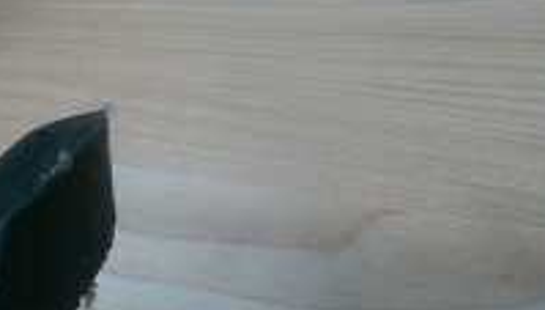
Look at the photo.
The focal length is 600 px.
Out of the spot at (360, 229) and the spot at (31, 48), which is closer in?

the spot at (360, 229)

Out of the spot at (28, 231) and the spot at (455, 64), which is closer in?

the spot at (28, 231)

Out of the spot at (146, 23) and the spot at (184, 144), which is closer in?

the spot at (184, 144)

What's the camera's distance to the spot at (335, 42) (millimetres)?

186 millimeters

